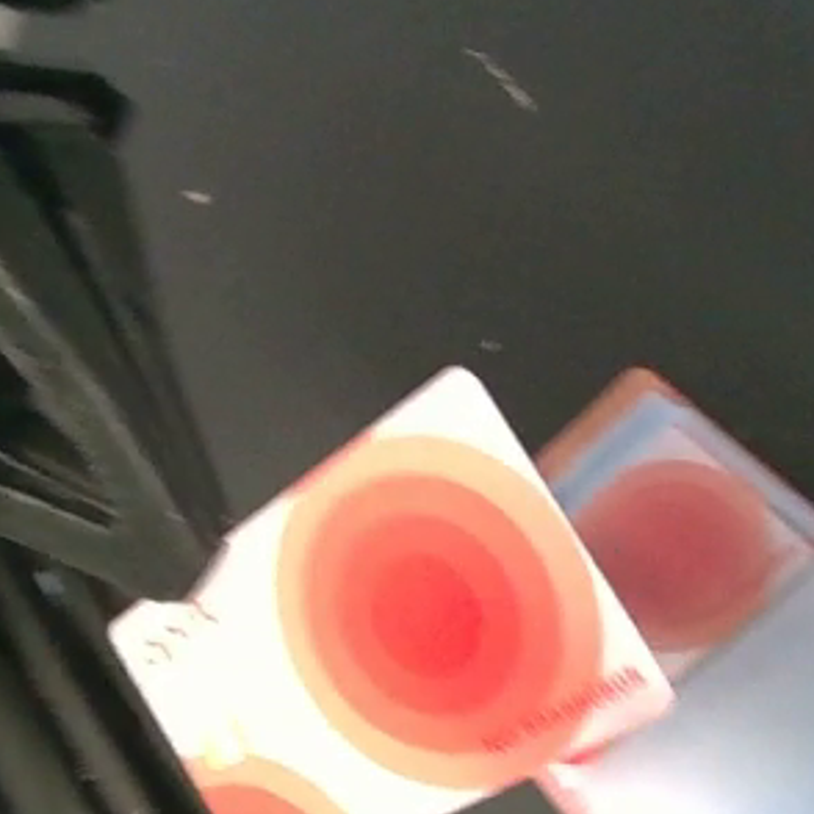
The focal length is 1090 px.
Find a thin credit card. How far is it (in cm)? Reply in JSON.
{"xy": [405, 635], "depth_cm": 15.9}
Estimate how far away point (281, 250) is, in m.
0.410
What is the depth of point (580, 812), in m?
0.279
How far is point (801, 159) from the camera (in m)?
0.335
